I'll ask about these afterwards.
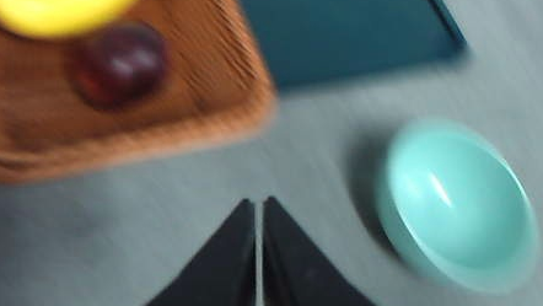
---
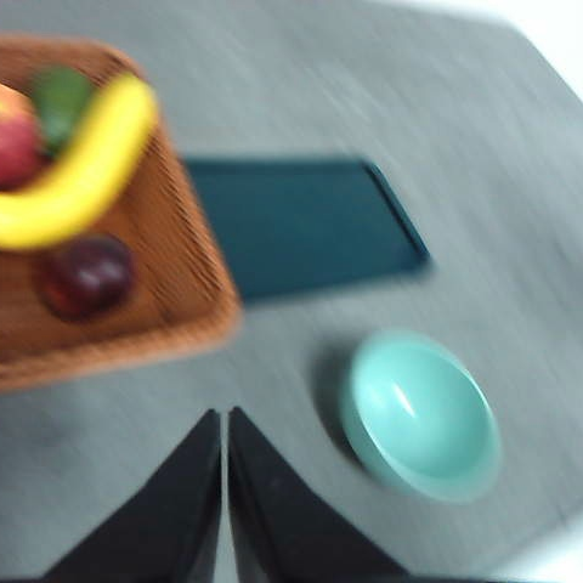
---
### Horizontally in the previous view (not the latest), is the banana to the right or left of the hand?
left

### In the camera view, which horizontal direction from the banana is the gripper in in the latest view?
right

